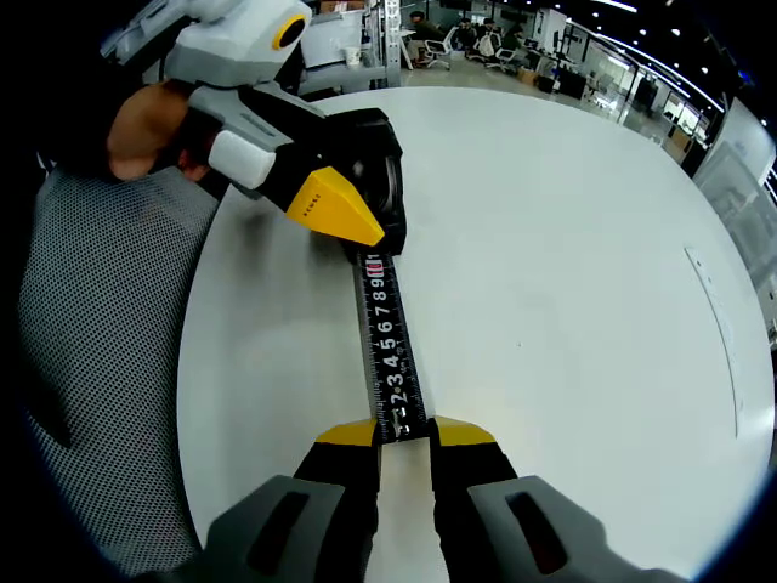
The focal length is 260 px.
> What's the depth of the tape measure in this frame?
a: 11.9 cm b: 3.5 cm c: 6.5 cm
a: 11.9 cm
> need width of the tape measure
2.3 cm
